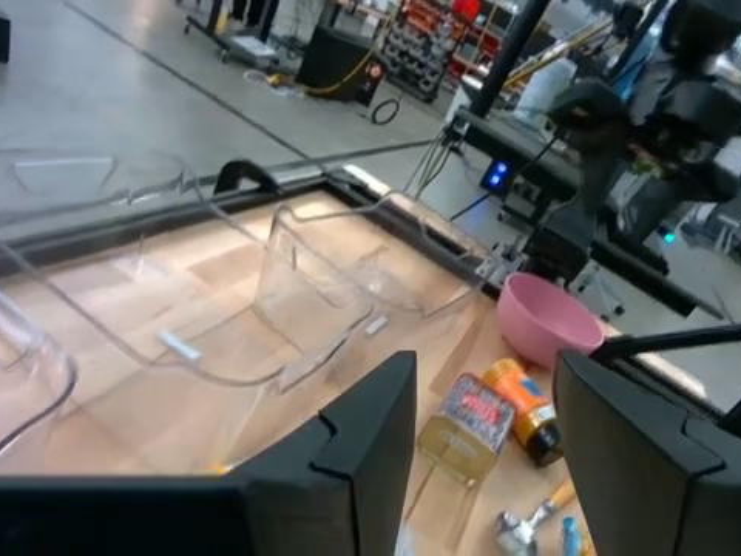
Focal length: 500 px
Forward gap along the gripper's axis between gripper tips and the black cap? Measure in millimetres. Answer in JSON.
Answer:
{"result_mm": 307}
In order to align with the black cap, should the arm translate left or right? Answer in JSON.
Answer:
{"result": "right"}
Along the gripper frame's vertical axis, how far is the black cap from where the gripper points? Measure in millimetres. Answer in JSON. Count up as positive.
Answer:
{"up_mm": -263}
